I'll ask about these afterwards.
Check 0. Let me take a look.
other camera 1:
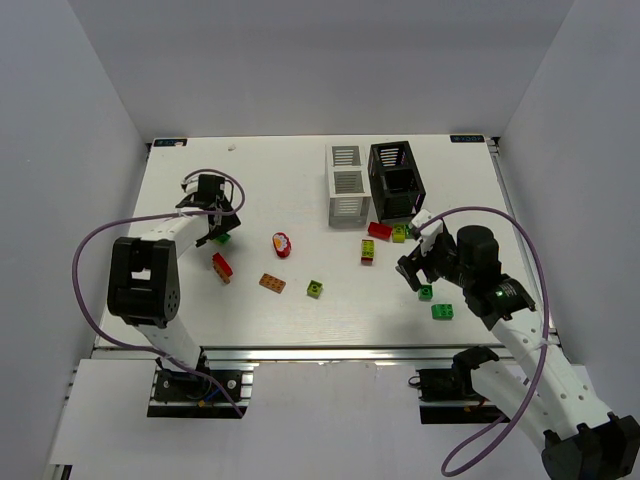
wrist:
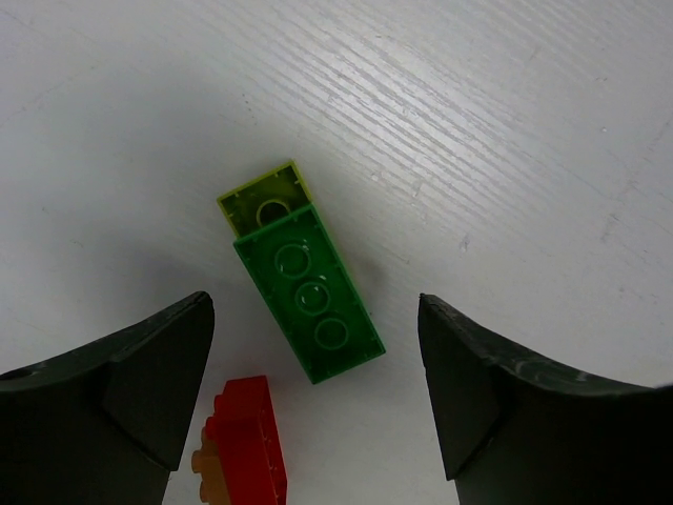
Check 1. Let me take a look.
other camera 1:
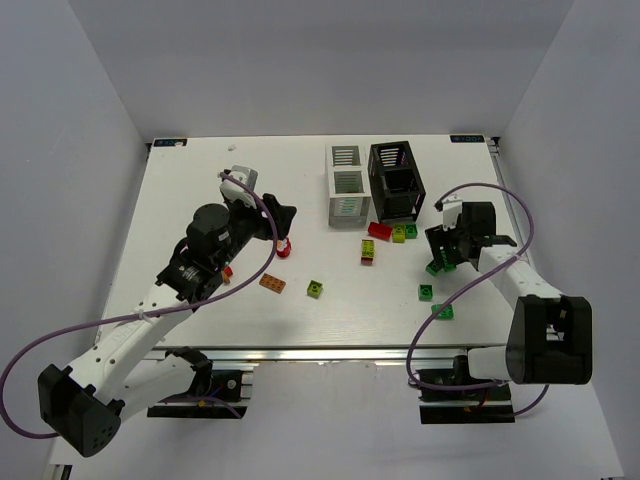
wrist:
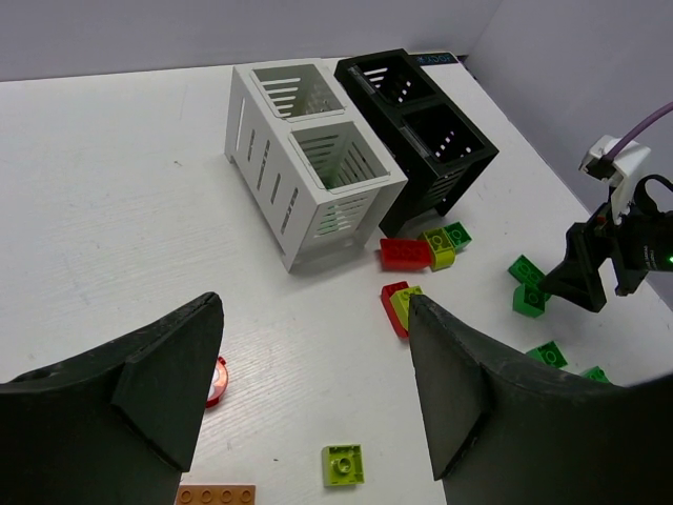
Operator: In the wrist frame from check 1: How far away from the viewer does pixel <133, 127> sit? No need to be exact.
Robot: 513 mm.
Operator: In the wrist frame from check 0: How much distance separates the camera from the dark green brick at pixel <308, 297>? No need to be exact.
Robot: 153 mm.
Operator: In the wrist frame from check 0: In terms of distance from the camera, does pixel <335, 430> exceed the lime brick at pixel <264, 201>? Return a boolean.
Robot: True
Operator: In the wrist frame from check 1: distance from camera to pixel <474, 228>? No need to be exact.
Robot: 585 mm.
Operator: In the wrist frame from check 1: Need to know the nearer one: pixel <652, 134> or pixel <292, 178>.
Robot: Pixel <292, 178>.
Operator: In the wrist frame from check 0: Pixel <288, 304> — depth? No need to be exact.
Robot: 153 mm.
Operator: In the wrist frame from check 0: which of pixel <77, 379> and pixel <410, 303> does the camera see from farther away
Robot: Pixel <410, 303>.
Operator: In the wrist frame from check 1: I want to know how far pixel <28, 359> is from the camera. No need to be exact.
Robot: 358 mm.
